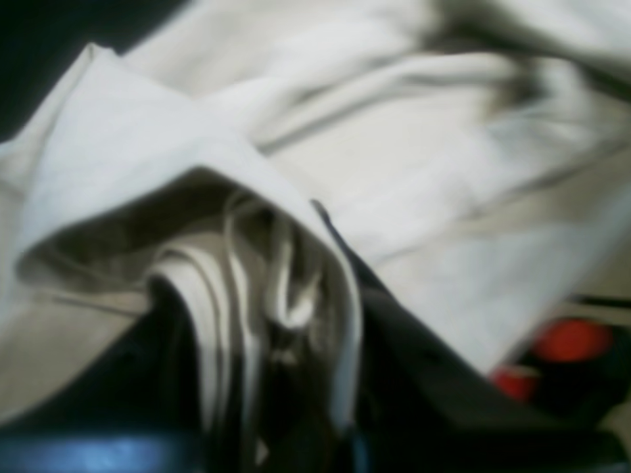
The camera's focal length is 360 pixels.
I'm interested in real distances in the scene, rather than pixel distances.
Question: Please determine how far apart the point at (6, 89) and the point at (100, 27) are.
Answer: 5cm.

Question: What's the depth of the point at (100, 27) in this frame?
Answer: 15cm.

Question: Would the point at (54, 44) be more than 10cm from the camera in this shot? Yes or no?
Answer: Yes.

